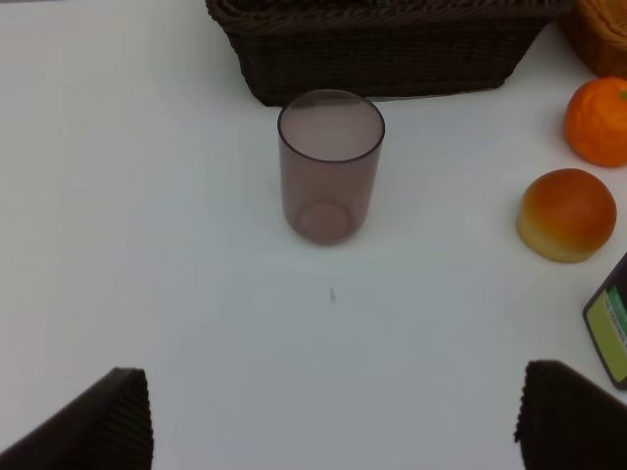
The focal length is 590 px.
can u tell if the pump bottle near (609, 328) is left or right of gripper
right
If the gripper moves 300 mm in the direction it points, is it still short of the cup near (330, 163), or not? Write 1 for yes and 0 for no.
0
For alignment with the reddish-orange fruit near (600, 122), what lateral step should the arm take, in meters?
right by 0.219 m
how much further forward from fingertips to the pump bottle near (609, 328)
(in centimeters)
21.2 cm
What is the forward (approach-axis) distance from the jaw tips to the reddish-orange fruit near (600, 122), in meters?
0.364 m
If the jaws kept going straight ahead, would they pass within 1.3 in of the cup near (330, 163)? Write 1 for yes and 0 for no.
1
